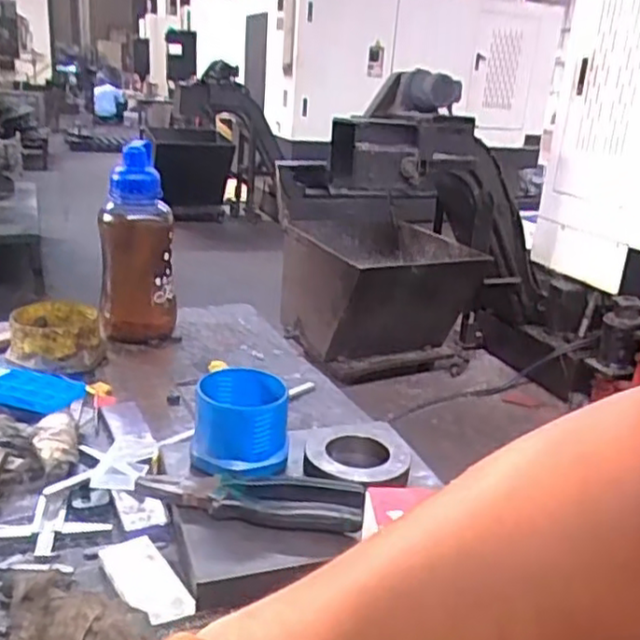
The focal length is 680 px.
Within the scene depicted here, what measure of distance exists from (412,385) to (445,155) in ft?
3.053

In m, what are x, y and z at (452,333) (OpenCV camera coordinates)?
(0.558, 0.057, 2.872)

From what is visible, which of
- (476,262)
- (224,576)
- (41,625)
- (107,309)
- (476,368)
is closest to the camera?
(41,625)

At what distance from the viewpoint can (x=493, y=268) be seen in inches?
104.94

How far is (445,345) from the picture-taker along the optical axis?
9.428 feet

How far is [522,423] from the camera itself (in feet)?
8.218

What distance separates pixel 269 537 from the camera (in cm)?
54.9

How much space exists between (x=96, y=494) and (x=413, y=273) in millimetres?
1985

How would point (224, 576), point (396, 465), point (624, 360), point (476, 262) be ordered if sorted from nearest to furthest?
point (224, 576) < point (396, 465) < point (624, 360) < point (476, 262)

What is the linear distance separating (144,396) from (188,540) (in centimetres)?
30.8

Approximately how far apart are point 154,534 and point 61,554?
7.5 cm

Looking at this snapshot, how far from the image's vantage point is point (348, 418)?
0.806m

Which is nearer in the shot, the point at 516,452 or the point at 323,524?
the point at 516,452

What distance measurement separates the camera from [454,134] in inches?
97.71

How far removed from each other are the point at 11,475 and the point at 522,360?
244.4 centimetres

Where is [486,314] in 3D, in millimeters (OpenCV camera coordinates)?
(703, -22, 2865)

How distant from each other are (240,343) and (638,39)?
2.180 metres

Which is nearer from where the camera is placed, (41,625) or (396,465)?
(41,625)

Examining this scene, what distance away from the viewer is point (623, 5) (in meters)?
2.435

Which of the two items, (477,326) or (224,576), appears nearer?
(224,576)

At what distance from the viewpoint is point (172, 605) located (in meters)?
0.497

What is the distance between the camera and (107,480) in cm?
60.9

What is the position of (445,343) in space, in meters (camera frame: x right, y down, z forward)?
(0.531, 0.101, 2.873)
